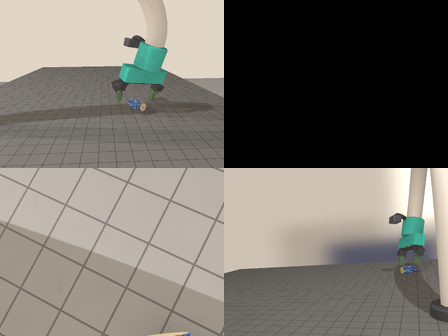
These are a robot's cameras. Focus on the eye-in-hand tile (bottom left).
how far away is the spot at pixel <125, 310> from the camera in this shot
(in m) Looks like 0.177 m.
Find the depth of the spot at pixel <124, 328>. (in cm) Around 17.5 cm.
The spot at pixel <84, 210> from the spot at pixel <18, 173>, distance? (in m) roughly 0.055 m
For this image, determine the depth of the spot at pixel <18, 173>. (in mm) Maybe 211 mm.
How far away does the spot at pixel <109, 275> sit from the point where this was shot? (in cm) Its depth is about 18.3 cm.
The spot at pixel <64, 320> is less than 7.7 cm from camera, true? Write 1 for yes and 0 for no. 0
